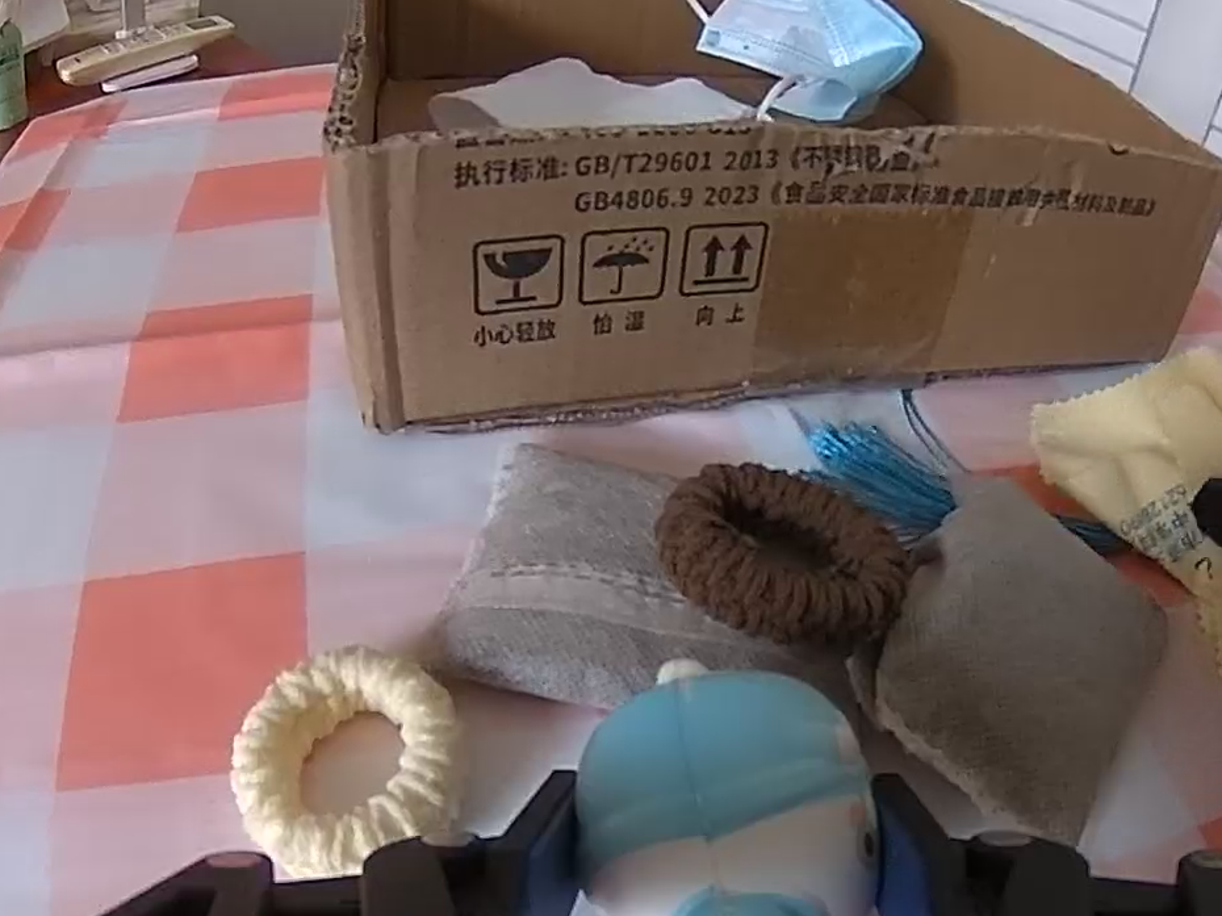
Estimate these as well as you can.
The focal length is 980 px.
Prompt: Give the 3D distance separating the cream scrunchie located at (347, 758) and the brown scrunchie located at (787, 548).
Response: 92 mm

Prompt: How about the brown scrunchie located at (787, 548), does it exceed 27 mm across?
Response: yes

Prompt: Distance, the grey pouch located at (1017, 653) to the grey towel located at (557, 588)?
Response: 89 mm

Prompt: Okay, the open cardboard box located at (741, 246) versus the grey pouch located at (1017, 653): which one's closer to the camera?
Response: the grey pouch

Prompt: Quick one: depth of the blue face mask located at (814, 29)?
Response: 368 mm

